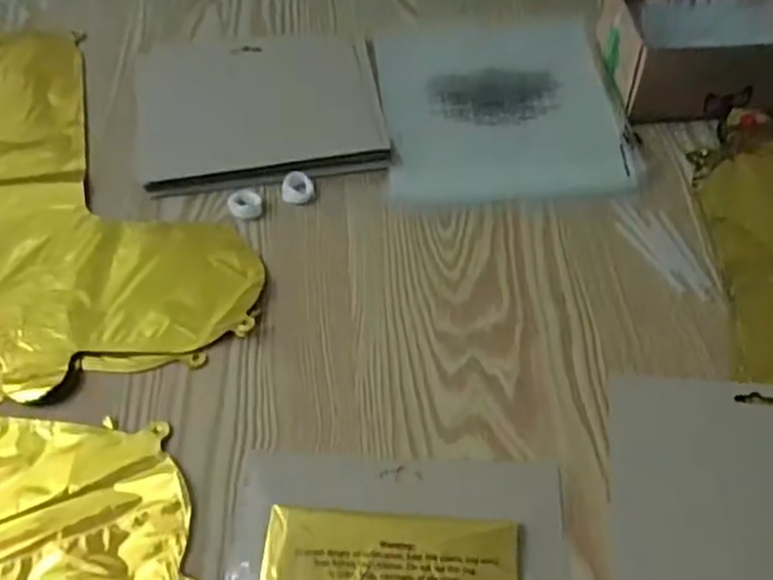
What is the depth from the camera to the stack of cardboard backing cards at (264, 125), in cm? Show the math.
Edges: (135, 125), (379, 98)
True size parallel to the image plane ~ 21.1 cm
Size in pixels = sqrt((379 - 135)**2 + (125 - 98)**2) = 245 px
Focal length ~ 690 px
Depth = focal length * true size / size in pixels = 690 * 21.1 / 245 = 59.4 cm
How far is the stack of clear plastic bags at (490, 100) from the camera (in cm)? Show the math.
Edges: (384, 117), (624, 117)
True size parallel to the image plane ~ 21.4 cm
Size in pixels = 624 - 384 = 240 px
Depth = focal length * true size / size in pixels = 690 * 21.4 / 240 = 61.5 cm
